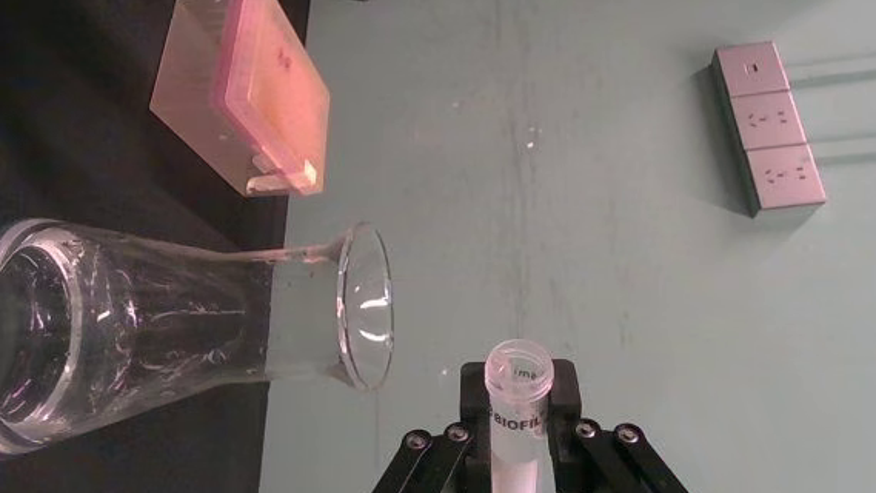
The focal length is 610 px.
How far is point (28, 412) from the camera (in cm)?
15.5
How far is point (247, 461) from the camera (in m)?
0.383
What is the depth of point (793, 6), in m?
0.933
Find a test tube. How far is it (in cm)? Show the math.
Location: (518, 365)
Edges: (491, 421), (545, 421)
Apparent span = 545 - 491 = 54 px
Actual span ≈ 1.3 cm
Depth = focal length × actual span / apparent span = 610 × 1.3 / 54 = 14.7 cm
